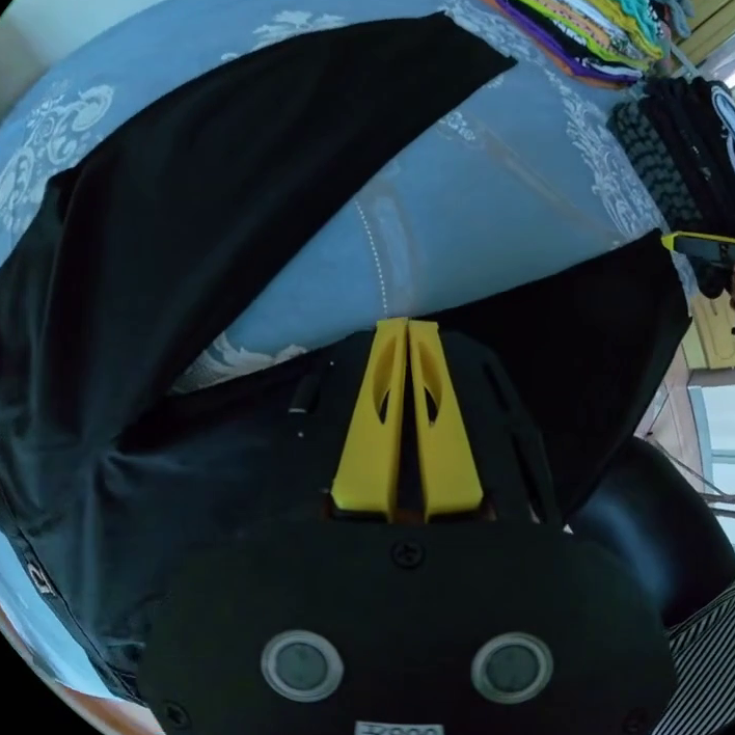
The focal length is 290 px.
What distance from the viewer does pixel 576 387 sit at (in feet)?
0.842

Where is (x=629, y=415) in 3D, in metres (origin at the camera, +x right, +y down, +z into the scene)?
(0.321, 0.072, 0.268)

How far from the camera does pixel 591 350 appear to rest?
10.34 inches

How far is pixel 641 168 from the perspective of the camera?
30.6cm

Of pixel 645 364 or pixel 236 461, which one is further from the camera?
pixel 645 364

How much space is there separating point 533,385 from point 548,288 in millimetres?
108

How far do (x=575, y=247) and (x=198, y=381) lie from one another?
1.375ft

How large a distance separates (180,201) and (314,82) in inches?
8.08

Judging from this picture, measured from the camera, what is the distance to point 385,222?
24.4cm

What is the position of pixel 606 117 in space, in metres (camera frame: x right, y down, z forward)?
(0.493, -0.525, 0.326)

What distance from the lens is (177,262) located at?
205 millimetres

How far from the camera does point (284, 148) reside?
22.5cm

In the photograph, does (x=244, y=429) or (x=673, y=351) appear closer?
(x=244, y=429)

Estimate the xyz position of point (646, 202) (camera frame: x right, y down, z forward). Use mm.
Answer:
(511, -296, 318)

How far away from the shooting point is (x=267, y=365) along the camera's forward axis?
8.69 inches

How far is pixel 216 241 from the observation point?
211mm

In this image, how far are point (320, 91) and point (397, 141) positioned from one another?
111mm

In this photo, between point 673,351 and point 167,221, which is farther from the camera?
point 673,351

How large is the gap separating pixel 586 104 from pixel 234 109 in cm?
64.8

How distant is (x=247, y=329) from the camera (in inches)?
8.66

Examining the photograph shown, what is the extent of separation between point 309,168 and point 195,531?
31.7cm
